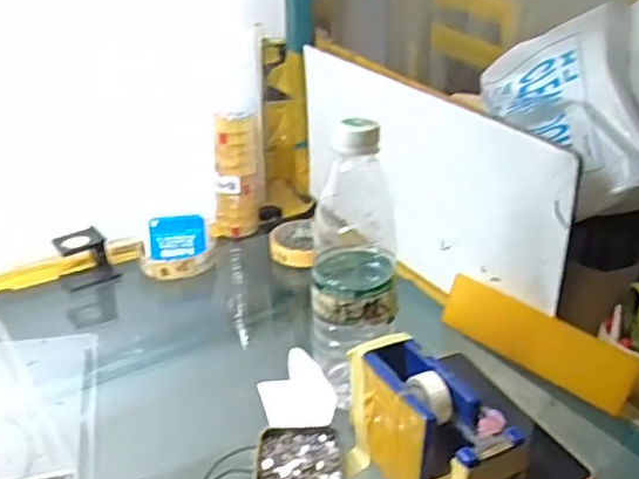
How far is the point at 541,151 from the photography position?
54.8 cm

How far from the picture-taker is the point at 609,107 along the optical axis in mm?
574

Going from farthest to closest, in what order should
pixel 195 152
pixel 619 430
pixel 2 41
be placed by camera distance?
pixel 195 152 > pixel 2 41 > pixel 619 430

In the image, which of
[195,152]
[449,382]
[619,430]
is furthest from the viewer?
[195,152]

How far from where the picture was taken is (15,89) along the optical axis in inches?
33.56

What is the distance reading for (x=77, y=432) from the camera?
0.520m

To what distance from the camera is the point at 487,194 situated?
62.8 centimetres

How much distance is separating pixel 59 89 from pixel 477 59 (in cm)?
52.2

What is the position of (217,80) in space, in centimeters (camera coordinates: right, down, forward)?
(-13.3, -20.9, 90.6)

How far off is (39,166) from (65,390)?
16.47 inches

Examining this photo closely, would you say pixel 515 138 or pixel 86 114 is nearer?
pixel 515 138

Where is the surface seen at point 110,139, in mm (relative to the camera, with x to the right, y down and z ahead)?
(-273, -131, 917)

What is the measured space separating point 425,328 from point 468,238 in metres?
0.126

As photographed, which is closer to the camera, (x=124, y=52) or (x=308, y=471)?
(x=308, y=471)

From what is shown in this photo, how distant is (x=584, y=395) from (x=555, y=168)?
7.53 inches

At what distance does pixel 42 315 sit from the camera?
75.8 centimetres

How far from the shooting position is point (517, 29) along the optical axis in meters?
0.762

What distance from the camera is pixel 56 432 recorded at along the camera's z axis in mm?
518

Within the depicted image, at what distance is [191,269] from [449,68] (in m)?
0.419

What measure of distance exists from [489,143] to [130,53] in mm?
500

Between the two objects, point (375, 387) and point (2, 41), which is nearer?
point (375, 387)

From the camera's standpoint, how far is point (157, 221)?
2.482 ft

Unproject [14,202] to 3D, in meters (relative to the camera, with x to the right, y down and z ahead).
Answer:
(-0.380, -0.047, 0.881)
